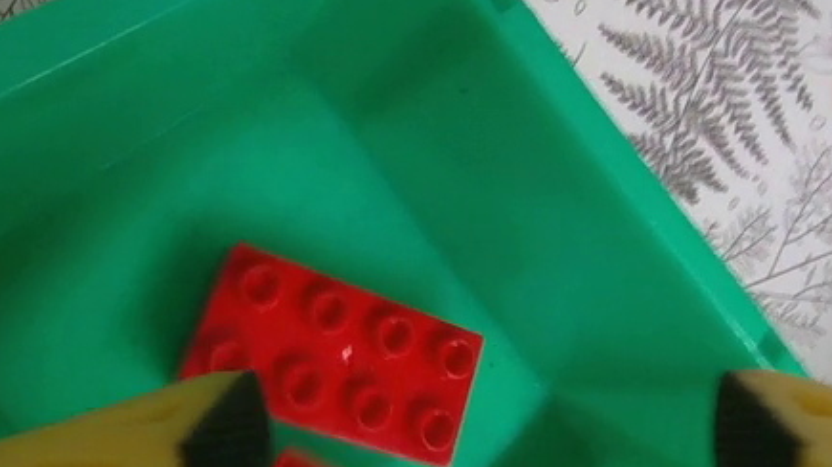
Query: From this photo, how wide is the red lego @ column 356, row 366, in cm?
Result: 3.0 cm
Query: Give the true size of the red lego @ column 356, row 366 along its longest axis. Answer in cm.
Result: 6.1 cm
